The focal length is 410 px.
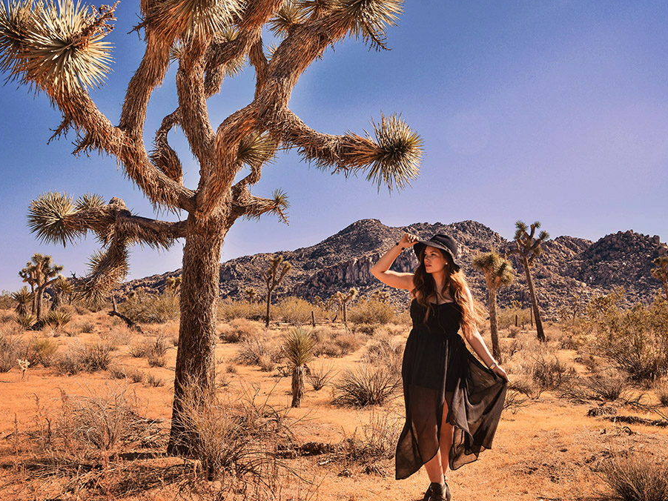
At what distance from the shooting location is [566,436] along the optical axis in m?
5.78

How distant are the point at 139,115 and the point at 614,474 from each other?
6534 millimetres

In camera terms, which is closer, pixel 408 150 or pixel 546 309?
pixel 408 150

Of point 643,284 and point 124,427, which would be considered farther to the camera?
point 643,284

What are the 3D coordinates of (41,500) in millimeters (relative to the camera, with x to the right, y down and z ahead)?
(-2572, 2204, 3407)

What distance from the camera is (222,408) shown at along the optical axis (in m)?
4.21

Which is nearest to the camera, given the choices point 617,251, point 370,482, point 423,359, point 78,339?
point 423,359

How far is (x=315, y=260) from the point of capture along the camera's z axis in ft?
223

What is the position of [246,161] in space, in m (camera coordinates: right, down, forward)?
(-1.39, -1.39, 6.41)

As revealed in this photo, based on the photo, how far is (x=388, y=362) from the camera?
36.1 ft

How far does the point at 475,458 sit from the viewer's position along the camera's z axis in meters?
3.81

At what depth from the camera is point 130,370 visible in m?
10.0

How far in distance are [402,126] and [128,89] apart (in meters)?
3.74

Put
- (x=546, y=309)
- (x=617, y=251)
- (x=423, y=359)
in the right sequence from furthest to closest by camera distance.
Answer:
1. (x=617, y=251)
2. (x=546, y=309)
3. (x=423, y=359)

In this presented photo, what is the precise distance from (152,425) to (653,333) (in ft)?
41.2

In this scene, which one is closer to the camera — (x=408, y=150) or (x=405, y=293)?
(x=408, y=150)

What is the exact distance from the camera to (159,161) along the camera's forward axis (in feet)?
20.7

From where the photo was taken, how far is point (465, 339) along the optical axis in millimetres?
3971

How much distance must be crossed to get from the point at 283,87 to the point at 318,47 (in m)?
0.89

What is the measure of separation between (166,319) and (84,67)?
21.7m

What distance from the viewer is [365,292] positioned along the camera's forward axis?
4982cm

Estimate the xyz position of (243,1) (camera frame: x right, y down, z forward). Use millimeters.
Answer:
(-1139, -3097, 5102)

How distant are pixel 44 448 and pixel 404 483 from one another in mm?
3866
